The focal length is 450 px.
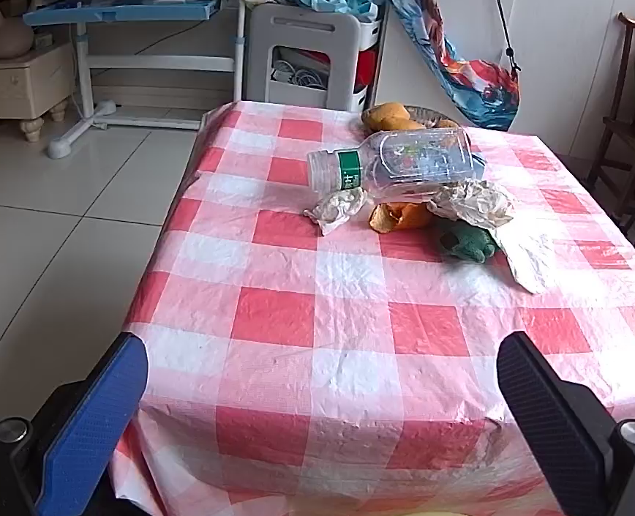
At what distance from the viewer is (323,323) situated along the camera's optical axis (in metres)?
0.322

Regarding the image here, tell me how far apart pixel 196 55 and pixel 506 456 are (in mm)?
1586

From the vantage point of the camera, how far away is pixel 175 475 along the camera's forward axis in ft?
0.962

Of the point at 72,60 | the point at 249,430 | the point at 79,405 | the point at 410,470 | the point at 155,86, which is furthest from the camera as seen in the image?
the point at 155,86

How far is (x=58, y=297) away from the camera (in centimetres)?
84.6

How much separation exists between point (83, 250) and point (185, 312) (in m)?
0.807

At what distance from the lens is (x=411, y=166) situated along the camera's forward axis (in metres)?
0.407

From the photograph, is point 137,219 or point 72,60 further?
point 72,60

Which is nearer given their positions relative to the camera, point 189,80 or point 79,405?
point 79,405

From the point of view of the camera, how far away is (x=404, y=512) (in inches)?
14.33

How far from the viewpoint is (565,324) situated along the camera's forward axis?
1.104ft

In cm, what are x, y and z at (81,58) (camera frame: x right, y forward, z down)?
(-83.6, 131.4, -67.8)

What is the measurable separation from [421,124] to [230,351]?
0.417 m

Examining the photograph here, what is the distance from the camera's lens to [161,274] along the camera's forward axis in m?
0.333

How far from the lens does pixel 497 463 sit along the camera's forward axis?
29.2 cm

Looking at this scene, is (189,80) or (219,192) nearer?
(219,192)

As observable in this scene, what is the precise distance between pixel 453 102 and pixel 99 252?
1121 mm

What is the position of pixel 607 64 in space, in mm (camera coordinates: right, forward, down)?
(1039, 1252, -659)

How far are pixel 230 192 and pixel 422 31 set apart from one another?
1.048 meters

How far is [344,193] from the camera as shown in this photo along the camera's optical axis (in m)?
0.417

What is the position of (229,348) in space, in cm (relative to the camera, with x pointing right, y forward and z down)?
(-5.8, 29.1, 6.0)

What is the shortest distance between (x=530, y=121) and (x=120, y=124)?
1.493m

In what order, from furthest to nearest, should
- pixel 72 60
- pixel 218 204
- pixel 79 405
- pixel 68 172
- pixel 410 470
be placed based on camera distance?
pixel 72 60
pixel 68 172
pixel 218 204
pixel 410 470
pixel 79 405
